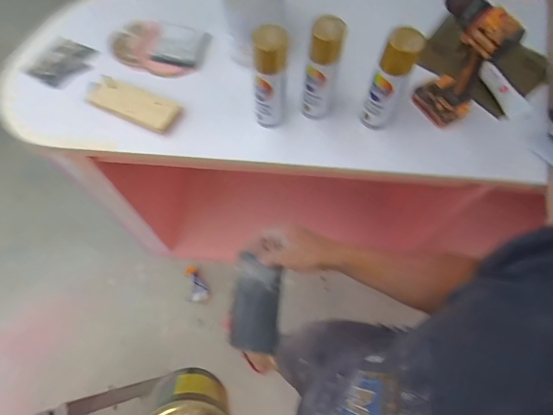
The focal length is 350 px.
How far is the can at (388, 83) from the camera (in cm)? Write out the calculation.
Edges: (412, 27), (369, 127)
True span ≈ 20.9 cm
Span in pixels = √((412 − 369)² + (127 − 27)²) = 109 px
Distance from the camera = focal length × true span / span in pixels = 350 × 20.9 / 109 = 67.1 cm
